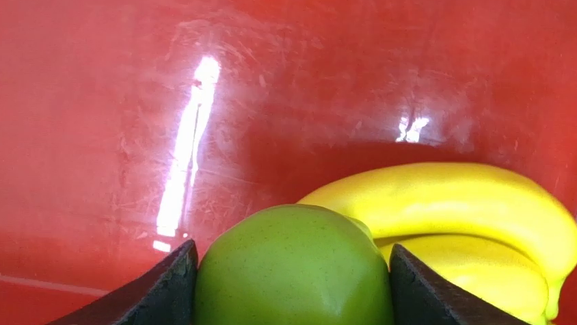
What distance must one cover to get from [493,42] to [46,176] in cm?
26.7

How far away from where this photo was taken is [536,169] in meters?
0.265

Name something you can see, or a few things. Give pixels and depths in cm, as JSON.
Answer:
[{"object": "round green fruit", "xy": [294, 320], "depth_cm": 11.4}]

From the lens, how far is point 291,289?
0.385 ft

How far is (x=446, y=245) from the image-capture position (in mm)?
205

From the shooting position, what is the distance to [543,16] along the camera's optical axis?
25.1 centimetres

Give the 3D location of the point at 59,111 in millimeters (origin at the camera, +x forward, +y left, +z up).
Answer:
(252, 128, 28)

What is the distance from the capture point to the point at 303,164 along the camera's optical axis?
26.1 centimetres

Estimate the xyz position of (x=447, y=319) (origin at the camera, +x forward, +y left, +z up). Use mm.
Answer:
(83, -31, -30)

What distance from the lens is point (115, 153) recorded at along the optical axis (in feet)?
0.845

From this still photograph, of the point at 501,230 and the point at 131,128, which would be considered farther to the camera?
the point at 131,128

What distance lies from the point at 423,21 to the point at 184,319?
20.6 centimetres

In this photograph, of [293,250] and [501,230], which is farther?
[501,230]

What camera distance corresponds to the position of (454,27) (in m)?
0.250

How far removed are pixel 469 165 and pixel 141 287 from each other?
0.175m

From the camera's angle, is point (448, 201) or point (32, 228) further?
point (32, 228)

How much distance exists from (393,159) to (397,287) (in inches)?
5.78

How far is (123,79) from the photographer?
0.251 metres
